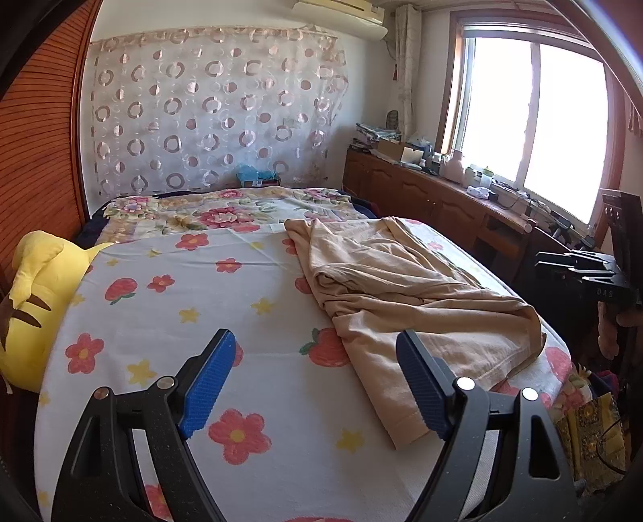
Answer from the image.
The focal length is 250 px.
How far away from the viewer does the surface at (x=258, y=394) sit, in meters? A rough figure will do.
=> Estimated at 0.17 m.
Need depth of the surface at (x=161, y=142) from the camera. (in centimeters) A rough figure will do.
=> The depth is 148 cm.
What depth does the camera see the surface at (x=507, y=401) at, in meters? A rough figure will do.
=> Roughly 0.05 m.
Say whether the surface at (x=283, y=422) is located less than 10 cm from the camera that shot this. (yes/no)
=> no
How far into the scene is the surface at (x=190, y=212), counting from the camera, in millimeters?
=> Maybe 1061 mm.
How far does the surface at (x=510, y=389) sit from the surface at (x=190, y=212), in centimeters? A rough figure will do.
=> It comes to 126 cm.
